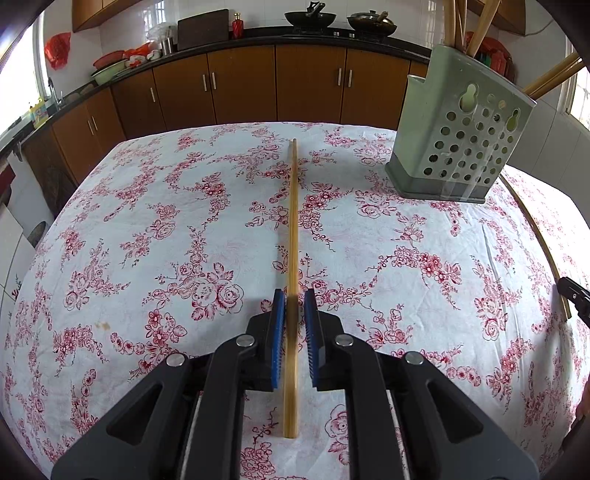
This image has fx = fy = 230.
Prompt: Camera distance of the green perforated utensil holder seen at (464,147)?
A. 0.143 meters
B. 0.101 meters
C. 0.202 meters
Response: A.

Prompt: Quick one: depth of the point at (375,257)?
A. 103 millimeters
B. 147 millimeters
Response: B.

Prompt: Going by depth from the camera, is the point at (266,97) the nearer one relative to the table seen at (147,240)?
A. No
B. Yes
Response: A.

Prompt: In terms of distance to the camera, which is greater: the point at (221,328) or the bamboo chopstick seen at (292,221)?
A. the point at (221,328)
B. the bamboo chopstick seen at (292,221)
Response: B.

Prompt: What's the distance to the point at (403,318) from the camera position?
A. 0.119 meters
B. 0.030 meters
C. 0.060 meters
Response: A.

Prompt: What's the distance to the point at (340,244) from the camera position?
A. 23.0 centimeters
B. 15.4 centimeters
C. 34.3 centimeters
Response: B.

